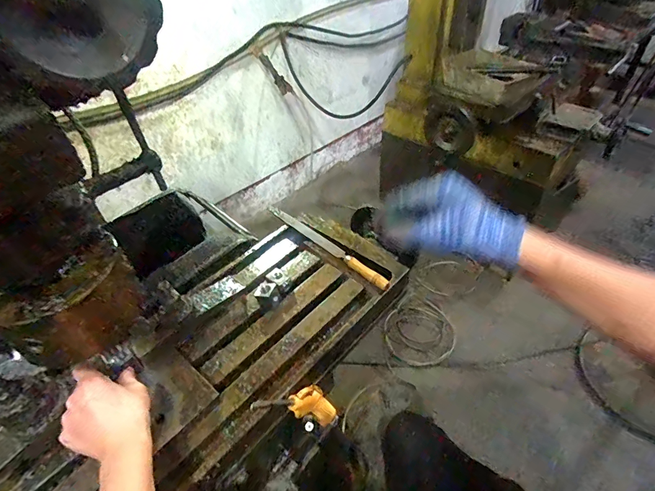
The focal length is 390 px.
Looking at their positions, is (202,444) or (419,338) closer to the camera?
(202,444)

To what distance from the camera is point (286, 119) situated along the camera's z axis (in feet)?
6.706

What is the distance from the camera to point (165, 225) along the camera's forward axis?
0.754 metres

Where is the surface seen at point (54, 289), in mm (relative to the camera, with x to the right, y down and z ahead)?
(-247, 40, 351)

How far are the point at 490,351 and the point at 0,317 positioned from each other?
149.4cm

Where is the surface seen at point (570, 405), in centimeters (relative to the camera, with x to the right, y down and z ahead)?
(81.3, 53.4, 129.5)

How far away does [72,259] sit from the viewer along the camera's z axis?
14.44 inches

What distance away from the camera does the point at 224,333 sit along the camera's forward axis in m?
0.549

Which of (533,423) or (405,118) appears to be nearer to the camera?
(533,423)

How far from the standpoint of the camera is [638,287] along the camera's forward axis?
356 mm

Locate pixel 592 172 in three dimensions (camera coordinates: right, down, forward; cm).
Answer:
(111.1, -30.6, 162.7)

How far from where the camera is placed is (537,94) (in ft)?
3.907

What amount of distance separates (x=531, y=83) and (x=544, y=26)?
21.6cm

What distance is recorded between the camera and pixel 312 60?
2027 millimetres

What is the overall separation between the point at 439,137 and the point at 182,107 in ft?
3.397

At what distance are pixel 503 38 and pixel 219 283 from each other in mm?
1294

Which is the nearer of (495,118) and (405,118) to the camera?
(495,118)

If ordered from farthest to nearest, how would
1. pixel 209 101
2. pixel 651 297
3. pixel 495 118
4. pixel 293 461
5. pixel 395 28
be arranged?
pixel 395 28, pixel 209 101, pixel 495 118, pixel 293 461, pixel 651 297

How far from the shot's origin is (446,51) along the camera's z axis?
148.3 centimetres

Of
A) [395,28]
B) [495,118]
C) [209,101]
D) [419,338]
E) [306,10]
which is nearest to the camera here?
[495,118]

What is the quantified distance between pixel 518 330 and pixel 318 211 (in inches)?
50.93

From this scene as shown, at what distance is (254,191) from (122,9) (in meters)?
1.867

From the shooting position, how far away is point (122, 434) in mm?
368
